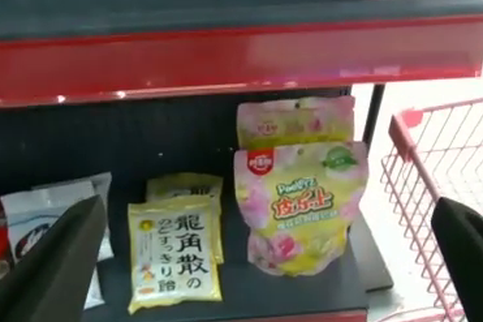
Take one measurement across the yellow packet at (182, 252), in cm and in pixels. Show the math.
True size ≈ 12.2 cm
Edges: (132, 256), (213, 251)
Apparent size = sqrt((213 - 132)^2 + (256 - 251)^2) = 81 px
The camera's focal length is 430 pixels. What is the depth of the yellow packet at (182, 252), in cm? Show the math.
Distance from the camera = focal length * true size / apparent size = 430 * 12.2 / 81 = 64.8 cm
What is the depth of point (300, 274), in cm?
65.4
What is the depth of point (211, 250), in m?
0.662
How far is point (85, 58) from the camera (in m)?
0.273
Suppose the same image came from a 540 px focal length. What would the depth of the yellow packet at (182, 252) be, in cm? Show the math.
Distance from the camera = focal length * true size / apparent size = 540 * 12.2 / 81 = 81.3 cm
